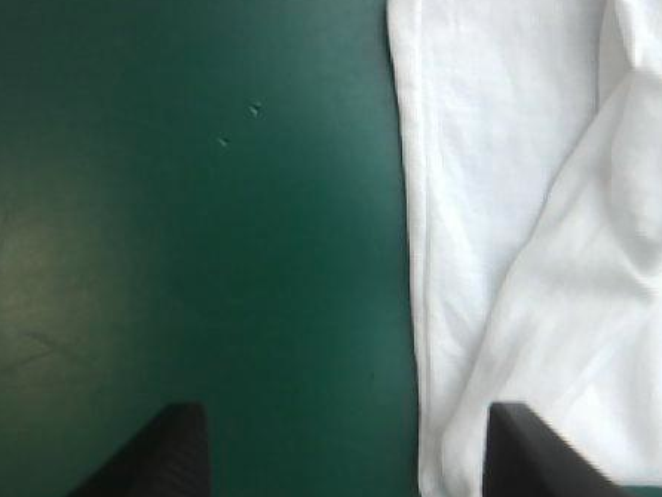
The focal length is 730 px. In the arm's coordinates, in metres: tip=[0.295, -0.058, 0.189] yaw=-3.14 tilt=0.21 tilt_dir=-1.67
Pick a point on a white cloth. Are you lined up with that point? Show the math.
White cloth: pixel (619, 249)
Going straight down, the gripper lands at: (340, 310)
Offset right in the image ~ 0.078 m
Offset up in the image ~ 0.019 m
Image right, in the arm's axes = (cos(yaw), sin(yaw)) = (cos(-3.14), sin(-3.14)) = (-1.000, -0.002)
Image up, in the arm's axes = (-sin(yaw), cos(yaw)) = (0.002, -1.000)
Move = offset right * image right + offset up * image up = 0.078 * (-1.000, -0.002) + 0.019 * (0.002, -1.000) = (-0.078, -0.019) m
New position = tip + move = (0.295, -0.058) + (-0.078, -0.019) = (0.217, -0.077) m
Length of the move = sqrt((-0.078)**2 + (-0.019)**2) = 0.080 m
Lined up (within 0.02 m)? 0.080 >= 0.02, so no
